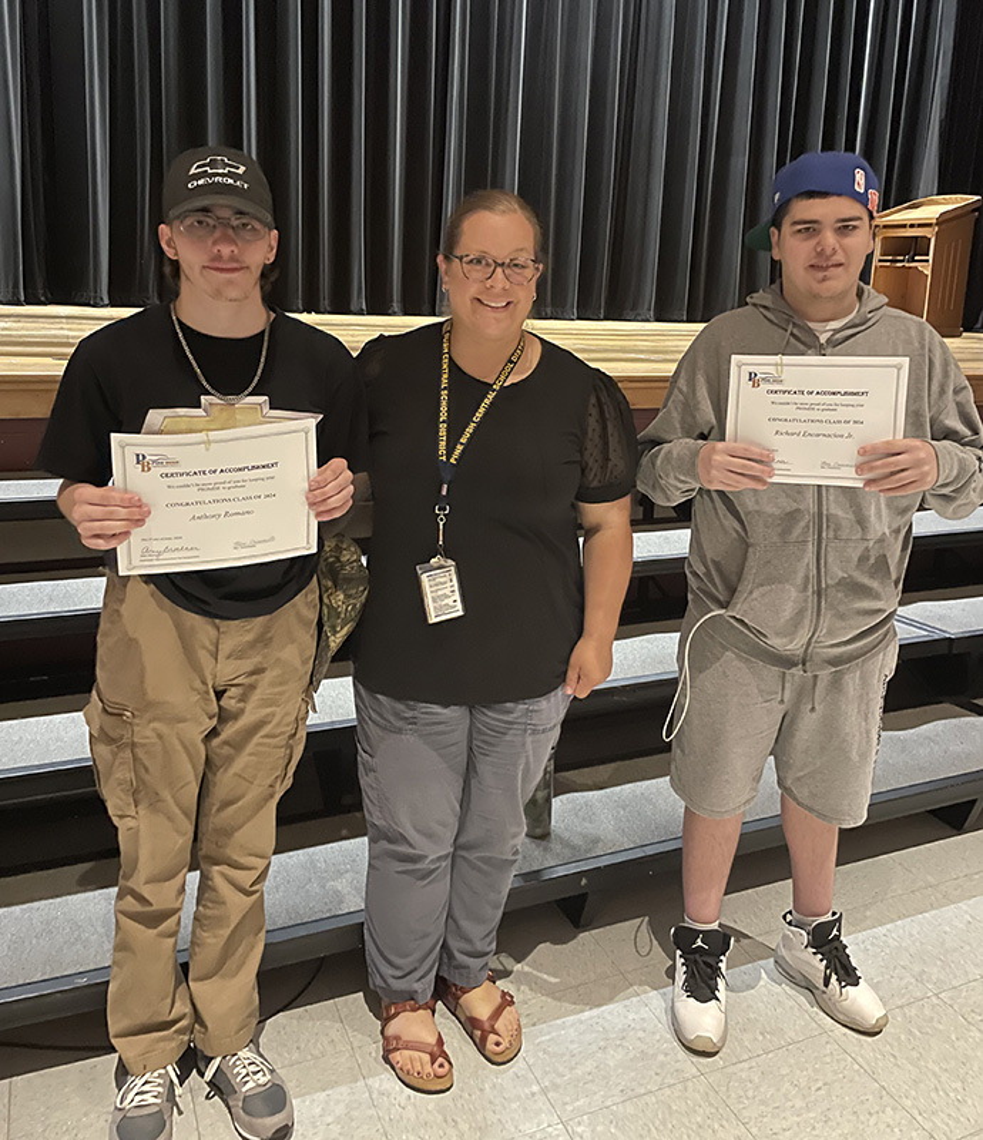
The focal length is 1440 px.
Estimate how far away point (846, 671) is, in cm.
250.3
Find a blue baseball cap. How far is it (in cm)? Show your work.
Position in the image: (821, 181)
Edge pixels: (744, 235), (869, 164)
Size in the image = √((869 − 744)² + (235 − 164)²) = 144 px
Actual size ≈ 23.2 cm
Depth = focal length × actual size / size in the image = 1440 × 23.2 / 144 = 232.0 cm
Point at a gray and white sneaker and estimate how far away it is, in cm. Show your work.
Position in the image: (700, 988)
Edge pixels: (694, 926), (701, 1052)
Size in the image = √((701 − 694)² + (1052 − 926)²) = 126 px
Actual size ≈ 23.0 cm
Depth = focal length × actual size / size in the image = 1440 × 23.0 / 126 = 262.9 cm
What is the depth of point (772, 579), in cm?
246.0
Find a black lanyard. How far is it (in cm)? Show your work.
Position in the image: (466, 433)
Edge pixels: (438, 553), (520, 337)
Size in the image = √((520 − 438)² + (553 − 337)²) = 231 px
Actual size ≈ 36.2 cm
Depth = focal length × actual size / size in the image = 1440 × 36.2 / 231 = 225.7 cm
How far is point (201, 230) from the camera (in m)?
2.04
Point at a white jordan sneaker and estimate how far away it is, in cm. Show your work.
Position in the image: (829, 973)
Edge pixels: (784, 915), (879, 1032)
Size in the image = √((879 − 784)² + (1032 − 915)²) = 151 px
Actual size ≈ 28.6 cm
Depth = focal length × actual size / size in the image = 1440 × 28.6 / 151 = 272.7 cm
